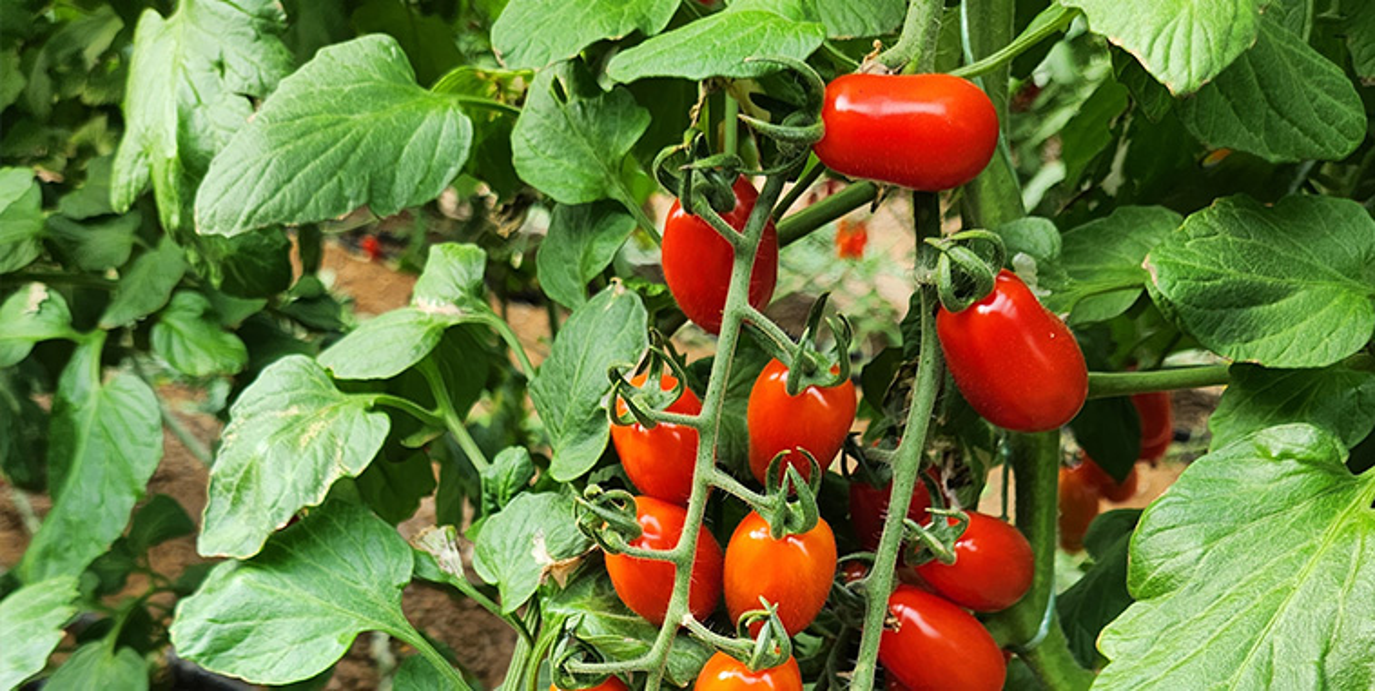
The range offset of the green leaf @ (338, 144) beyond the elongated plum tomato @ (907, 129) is 3.6 inches.
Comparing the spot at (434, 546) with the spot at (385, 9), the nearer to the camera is the spot at (434, 546).
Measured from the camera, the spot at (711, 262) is 15.6 inches away.
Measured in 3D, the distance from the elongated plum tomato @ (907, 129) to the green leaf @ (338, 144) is 6.7 inches.
